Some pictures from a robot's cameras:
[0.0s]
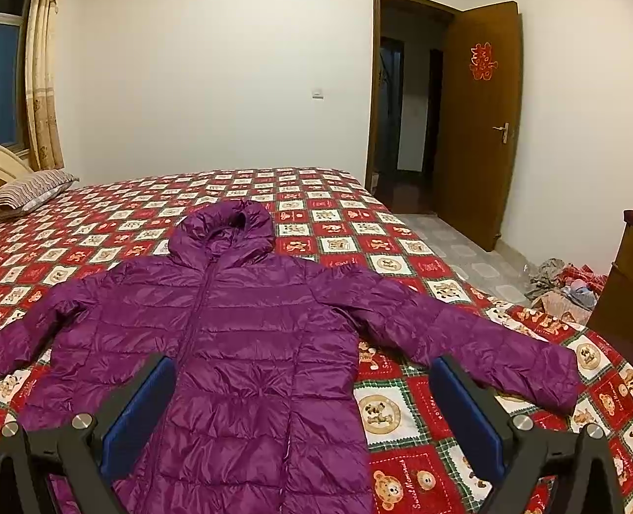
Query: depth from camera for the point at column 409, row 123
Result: About 3.81 m.
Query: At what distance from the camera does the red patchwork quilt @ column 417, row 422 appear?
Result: About 0.29 m.
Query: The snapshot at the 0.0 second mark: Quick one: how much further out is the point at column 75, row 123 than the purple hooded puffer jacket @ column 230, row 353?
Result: About 1.32 m.
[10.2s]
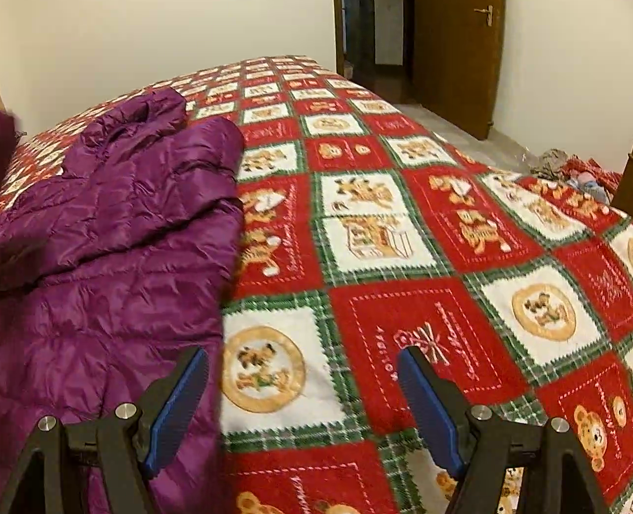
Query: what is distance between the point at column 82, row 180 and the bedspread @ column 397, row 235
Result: About 0.44 m.
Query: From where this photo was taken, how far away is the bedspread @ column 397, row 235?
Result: About 0.23 m.
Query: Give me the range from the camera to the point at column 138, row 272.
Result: About 0.20 m.
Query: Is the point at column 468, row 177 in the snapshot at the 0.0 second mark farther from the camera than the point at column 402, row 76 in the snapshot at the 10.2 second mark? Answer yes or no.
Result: No.
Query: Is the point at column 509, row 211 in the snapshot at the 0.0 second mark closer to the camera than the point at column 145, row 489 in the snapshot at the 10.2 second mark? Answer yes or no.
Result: No.
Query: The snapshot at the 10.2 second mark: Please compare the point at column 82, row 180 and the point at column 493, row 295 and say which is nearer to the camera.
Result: The point at column 493, row 295.
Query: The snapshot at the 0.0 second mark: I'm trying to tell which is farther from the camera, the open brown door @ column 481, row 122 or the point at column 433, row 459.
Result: The open brown door @ column 481, row 122.
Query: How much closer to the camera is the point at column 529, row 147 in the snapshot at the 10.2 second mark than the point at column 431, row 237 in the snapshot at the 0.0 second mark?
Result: 0.88 m.
